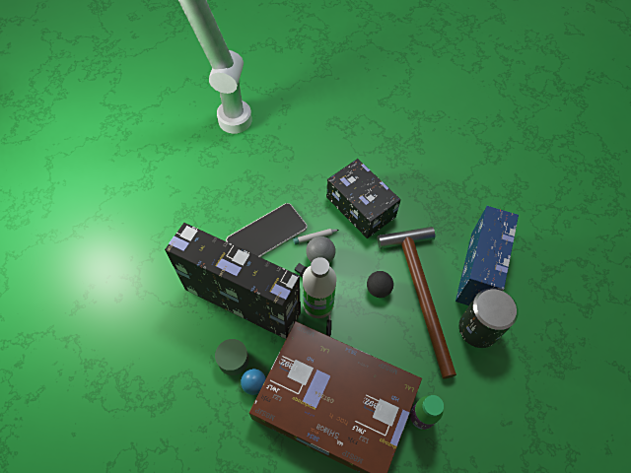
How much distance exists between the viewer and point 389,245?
41.92 inches

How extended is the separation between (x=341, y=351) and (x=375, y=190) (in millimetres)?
323

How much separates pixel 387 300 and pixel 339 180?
24.9 cm

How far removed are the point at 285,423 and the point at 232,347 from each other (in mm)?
162

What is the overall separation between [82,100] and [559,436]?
3.915ft

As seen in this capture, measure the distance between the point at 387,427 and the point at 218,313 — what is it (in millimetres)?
365

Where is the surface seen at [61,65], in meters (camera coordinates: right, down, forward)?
(-0.605, -0.408, 1.303)

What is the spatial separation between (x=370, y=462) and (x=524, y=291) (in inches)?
17.47

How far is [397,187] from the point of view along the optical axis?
114.8 centimetres

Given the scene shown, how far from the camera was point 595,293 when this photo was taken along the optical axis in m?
1.039

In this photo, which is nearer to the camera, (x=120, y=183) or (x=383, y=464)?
(x=383, y=464)

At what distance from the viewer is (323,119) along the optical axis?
1.233m

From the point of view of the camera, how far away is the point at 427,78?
4.252 ft

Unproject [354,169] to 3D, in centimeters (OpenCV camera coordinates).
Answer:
(7.7, -13.2, 108.5)

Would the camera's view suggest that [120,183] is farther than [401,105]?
No

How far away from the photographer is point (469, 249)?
1048 mm

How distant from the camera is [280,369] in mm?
908

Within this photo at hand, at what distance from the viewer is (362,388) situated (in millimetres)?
894

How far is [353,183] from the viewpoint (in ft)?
3.507

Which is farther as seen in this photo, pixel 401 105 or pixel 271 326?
pixel 401 105

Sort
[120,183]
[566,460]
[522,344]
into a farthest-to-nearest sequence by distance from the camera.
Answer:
[120,183], [522,344], [566,460]

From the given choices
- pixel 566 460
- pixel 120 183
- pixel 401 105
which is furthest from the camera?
pixel 401 105

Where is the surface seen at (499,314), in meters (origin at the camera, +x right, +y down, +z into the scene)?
(0.303, 0.129, 0.900)
